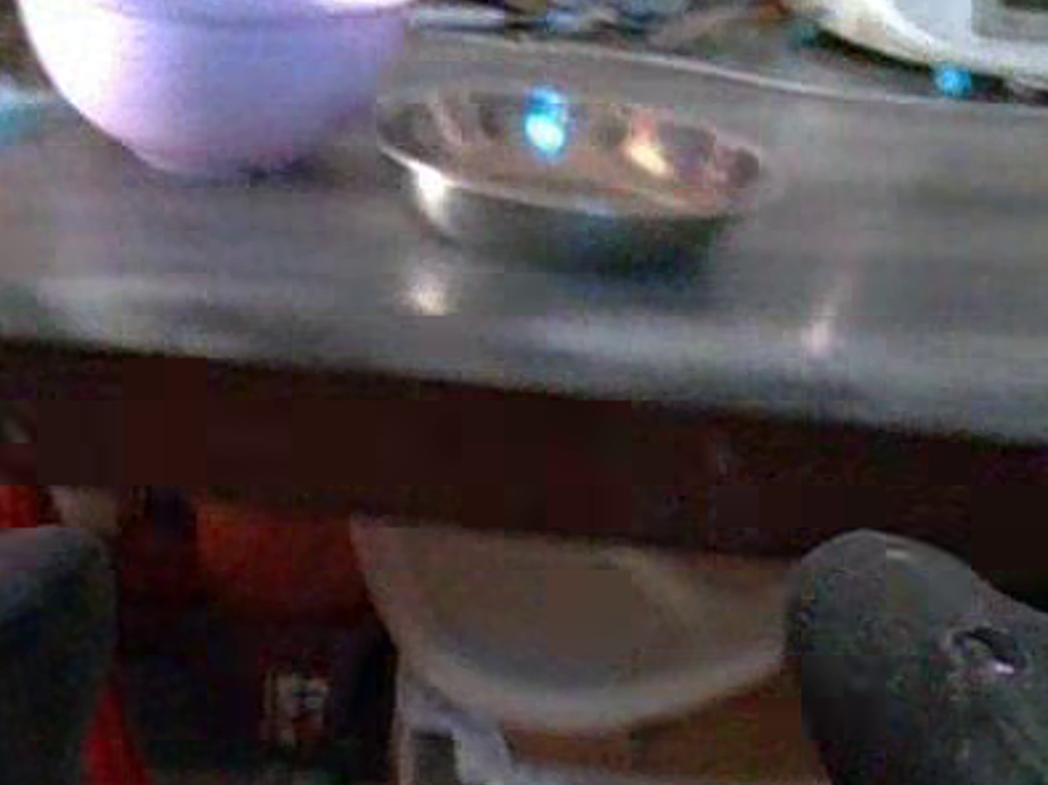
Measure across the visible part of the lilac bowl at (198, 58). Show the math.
Physical size ~ 12.5 cm
Opposite edges: (38, 58), (396, 58)
Size in pixels = 396 - 38 = 358 px
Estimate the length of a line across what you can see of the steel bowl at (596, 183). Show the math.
Physical size ~ 12.7 cm
Opposite edges: (384, 147), (750, 210)
Size in pixels = sqrt((750 - 384)**2 + (210 - 147)**2) = 371 px
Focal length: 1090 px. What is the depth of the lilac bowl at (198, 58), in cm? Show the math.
Distance from the camera = focal length * physical size / size in pixels = 1090 * 12.5 / 358 = 38.1 cm
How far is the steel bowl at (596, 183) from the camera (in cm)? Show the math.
Distance from the camera = focal length * physical size / size in pixels = 1090 * 12.7 / 371 = 37.3 cm
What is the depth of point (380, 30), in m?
0.380
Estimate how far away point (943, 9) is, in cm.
62.5
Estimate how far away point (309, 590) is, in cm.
96.4
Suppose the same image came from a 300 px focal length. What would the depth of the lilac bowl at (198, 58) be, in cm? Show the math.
Distance from the camera = focal length * physical size / size in pixels = 300 * 12.5 / 358 = 10.5 cm
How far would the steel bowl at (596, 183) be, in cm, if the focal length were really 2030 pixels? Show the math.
Distance from the camera = focal length * physical size / size in pixels = 2030 * 12.7 / 371 = 69.5 cm
